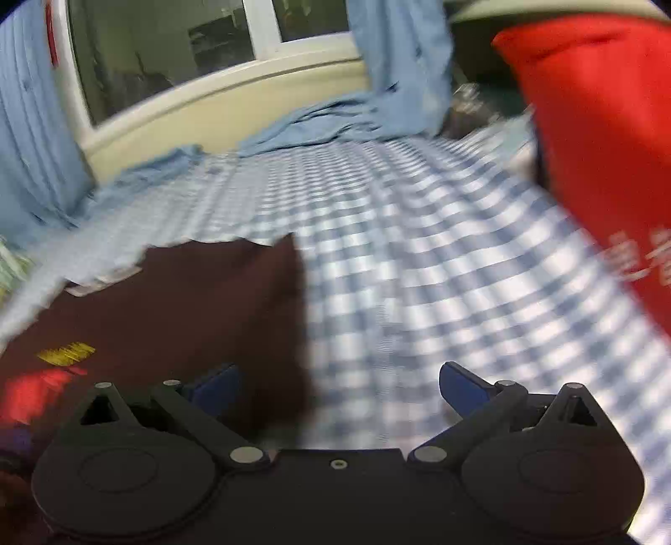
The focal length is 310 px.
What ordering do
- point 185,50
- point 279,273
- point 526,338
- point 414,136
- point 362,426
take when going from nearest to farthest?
1. point 362,426
2. point 526,338
3. point 279,273
4. point 414,136
5. point 185,50

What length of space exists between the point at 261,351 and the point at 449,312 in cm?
15.1

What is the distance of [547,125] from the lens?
0.800 feet

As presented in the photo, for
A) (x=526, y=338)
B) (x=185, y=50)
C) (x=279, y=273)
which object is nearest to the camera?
(x=526, y=338)

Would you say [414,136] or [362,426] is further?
[414,136]

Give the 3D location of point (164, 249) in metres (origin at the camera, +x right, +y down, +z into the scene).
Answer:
(-0.260, -0.059, 0.409)

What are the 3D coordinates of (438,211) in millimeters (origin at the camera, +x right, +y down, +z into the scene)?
(123, -96, 370)

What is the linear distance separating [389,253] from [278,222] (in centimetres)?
20.2

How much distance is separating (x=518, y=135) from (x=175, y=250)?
612mm

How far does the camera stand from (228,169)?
738 mm

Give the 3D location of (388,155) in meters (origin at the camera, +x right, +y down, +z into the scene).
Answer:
(0.094, -0.260, 0.568)

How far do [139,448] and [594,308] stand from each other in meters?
0.28

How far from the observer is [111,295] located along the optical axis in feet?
1.16

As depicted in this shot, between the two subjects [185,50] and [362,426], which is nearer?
[362,426]

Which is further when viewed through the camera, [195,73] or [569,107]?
[195,73]

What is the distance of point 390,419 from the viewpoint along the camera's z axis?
18.2 cm

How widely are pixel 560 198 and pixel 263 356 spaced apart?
1.107 ft

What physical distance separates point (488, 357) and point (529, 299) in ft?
0.24

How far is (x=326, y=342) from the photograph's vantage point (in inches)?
9.91

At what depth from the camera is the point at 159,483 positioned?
0.04m

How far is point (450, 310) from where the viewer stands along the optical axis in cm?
24.8

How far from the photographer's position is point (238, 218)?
18.55 inches

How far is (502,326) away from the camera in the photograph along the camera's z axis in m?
0.22
